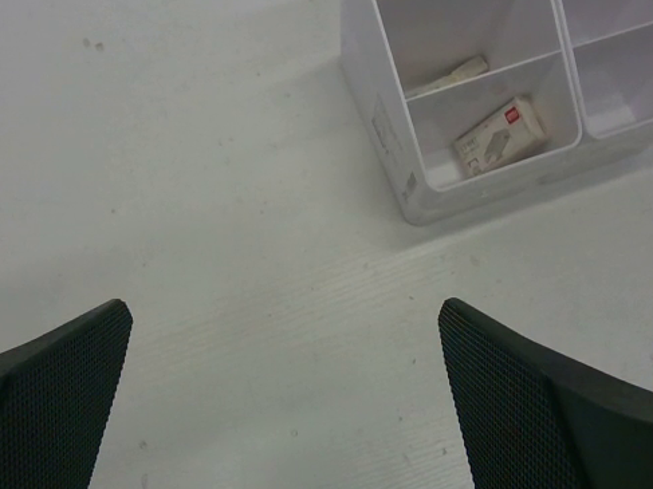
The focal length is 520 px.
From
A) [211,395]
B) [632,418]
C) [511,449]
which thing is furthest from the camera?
[211,395]

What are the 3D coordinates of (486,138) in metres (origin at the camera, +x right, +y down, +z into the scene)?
(0.101, -0.067, 0.336)

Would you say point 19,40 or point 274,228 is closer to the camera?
point 274,228

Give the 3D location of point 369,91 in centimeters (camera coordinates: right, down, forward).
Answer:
(2.7, -9.5, 32.8)

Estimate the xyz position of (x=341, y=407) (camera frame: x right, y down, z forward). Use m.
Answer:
(0.009, 0.101, 0.322)

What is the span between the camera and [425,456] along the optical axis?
0.32 metres

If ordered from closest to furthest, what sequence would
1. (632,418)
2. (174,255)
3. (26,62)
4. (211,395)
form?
(632,418) → (211,395) → (174,255) → (26,62)

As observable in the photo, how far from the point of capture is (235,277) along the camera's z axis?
341 millimetres

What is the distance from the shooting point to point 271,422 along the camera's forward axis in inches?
12.53

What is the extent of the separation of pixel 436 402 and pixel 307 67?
249 mm

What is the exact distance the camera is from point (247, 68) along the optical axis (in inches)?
15.04

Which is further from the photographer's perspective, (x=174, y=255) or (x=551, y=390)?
(x=174, y=255)

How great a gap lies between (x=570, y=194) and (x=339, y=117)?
0.17 meters

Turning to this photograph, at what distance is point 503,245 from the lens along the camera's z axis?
0.35 m

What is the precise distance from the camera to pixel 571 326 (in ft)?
1.11

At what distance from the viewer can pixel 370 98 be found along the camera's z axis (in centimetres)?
33.0

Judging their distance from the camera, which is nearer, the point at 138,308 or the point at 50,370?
the point at 50,370

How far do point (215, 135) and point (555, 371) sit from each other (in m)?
0.32

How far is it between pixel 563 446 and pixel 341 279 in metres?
0.26

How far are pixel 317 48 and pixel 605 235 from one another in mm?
241

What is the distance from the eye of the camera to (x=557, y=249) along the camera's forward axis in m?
0.35

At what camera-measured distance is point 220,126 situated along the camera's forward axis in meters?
0.37

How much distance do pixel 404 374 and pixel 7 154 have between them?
0.31 m
